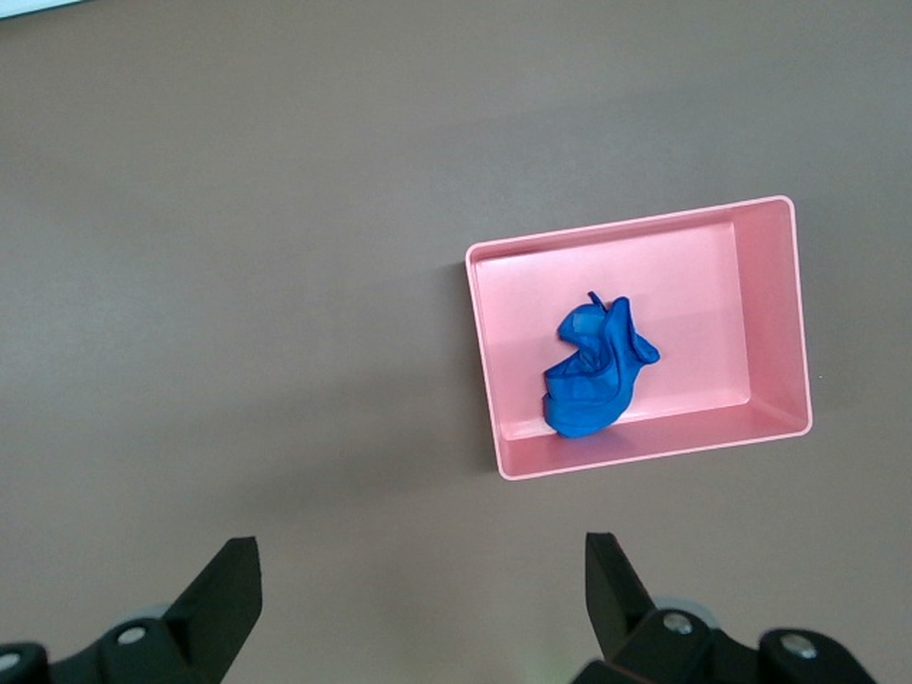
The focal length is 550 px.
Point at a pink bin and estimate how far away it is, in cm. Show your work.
Pixel: (707, 277)
Opposite edges: (483, 363), (801, 313)
Size in pixels = √((801 - 483)² + (363 - 313)²) = 322 px
Actual size ≈ 33.0 cm
Distance = focal length × actual size / size in pixels = 550 × 33.0 / 322 = 56.4 cm
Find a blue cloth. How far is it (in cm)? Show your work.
Pixel: (590, 385)
Opposite edges: (553, 428), (629, 310)
Size in pixels = √((629 - 553)² + (428 - 310)²) = 140 px
Actual size ≈ 15.7 cm
Distance = focal length × actual size / size in pixels = 550 × 15.7 / 140 = 61.7 cm
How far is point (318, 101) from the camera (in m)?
0.607
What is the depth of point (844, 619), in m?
0.677
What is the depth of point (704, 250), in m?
0.621
